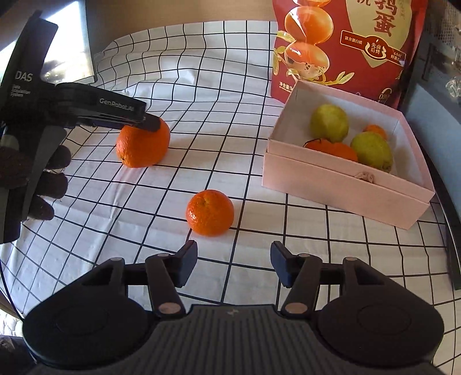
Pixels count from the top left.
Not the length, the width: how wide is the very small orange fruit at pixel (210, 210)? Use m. 0.046 m
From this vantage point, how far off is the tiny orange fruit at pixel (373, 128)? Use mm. 277 mm
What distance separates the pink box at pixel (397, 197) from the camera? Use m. 0.176 m
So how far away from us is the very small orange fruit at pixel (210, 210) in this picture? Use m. 0.191 m
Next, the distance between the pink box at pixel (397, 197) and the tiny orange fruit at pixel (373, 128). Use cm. 15.7 cm
